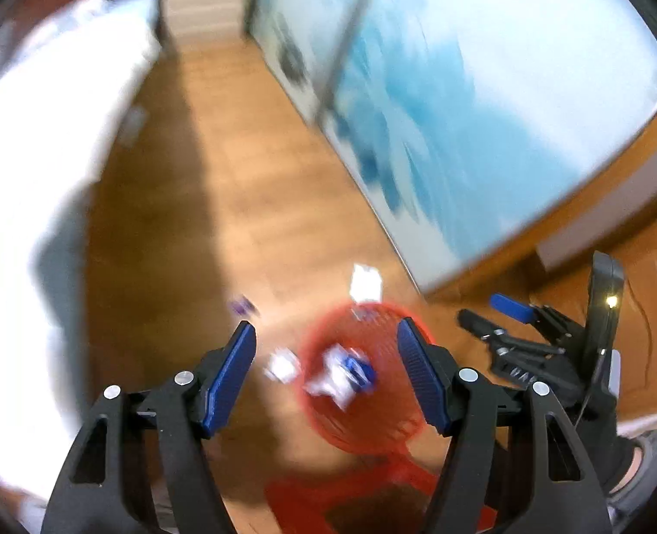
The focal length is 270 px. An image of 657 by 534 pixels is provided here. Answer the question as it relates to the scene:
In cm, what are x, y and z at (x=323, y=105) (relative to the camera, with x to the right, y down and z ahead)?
(-1.7, -59.8, 86.0)

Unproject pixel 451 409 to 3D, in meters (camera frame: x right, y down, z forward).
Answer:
(0.038, 0.044, 0.068)

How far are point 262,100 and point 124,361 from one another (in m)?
1.087

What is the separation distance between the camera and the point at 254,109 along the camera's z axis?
3.038ft

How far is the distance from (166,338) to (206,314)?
4.88 inches

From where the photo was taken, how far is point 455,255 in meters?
0.626

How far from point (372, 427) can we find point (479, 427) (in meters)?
0.551

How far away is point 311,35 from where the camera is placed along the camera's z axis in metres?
0.709

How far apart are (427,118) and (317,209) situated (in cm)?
42.4

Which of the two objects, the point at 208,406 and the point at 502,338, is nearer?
the point at 208,406

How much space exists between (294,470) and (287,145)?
1.009 m

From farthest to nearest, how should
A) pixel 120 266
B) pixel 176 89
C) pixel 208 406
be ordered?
1. pixel 176 89
2. pixel 120 266
3. pixel 208 406

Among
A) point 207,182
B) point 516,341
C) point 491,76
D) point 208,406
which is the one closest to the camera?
point 208,406

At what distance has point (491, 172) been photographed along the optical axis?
457 mm

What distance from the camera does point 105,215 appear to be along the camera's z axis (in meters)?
0.600

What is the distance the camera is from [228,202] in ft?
2.414

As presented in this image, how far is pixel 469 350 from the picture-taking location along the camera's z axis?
772 mm

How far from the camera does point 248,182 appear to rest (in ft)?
2.563

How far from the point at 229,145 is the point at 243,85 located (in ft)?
1.449

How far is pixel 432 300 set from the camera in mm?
774

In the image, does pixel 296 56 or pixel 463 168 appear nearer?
pixel 463 168

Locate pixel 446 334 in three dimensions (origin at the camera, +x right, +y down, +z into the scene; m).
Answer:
(0.375, 0.215, 0.771)

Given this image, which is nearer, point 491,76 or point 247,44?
point 491,76
